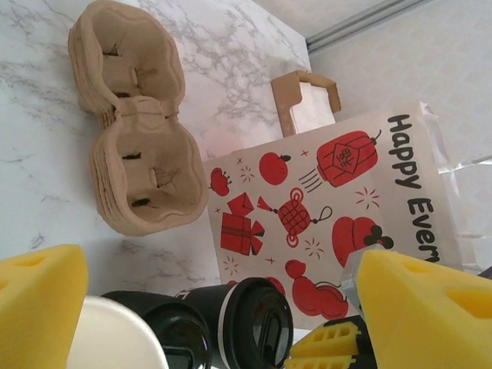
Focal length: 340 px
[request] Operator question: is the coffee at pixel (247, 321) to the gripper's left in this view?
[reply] no
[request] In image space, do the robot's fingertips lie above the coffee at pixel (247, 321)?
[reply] yes
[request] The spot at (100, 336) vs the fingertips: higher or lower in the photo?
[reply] lower
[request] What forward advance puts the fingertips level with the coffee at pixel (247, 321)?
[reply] approximately 11.3 cm
